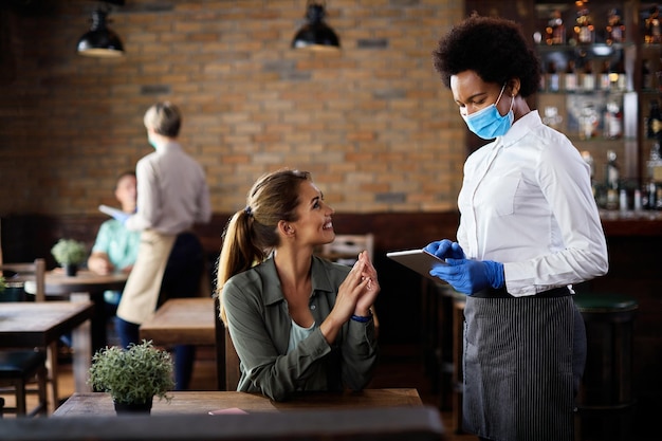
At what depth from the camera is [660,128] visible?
4918mm

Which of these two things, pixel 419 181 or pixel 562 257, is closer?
pixel 562 257

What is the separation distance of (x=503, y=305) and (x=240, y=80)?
14.1 feet

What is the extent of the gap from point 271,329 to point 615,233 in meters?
2.44

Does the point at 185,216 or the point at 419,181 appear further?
the point at 419,181

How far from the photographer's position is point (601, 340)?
3.92 m

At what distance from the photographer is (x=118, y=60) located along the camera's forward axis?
612cm

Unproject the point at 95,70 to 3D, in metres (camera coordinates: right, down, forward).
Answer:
(-1.75, -1.12, 6.12)

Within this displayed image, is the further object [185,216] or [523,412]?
[185,216]

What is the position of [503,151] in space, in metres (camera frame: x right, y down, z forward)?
(0.46, -0.18, 2.18)

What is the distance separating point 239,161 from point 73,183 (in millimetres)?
1264

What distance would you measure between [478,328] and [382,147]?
401 centimetres

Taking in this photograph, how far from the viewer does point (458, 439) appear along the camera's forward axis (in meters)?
4.17

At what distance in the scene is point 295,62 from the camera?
6.07m

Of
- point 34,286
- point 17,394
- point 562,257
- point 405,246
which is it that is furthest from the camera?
point 405,246

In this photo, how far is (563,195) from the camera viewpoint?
2002mm

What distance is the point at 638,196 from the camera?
4781 mm

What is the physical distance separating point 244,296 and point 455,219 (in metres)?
4.00

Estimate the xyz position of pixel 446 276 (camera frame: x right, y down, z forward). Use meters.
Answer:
(0.31, 0.15, 2.17)

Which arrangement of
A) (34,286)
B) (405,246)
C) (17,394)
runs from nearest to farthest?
(17,394)
(34,286)
(405,246)

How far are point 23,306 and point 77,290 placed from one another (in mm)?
867

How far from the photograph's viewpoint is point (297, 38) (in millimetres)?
5320

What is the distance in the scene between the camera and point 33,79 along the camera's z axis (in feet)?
20.1
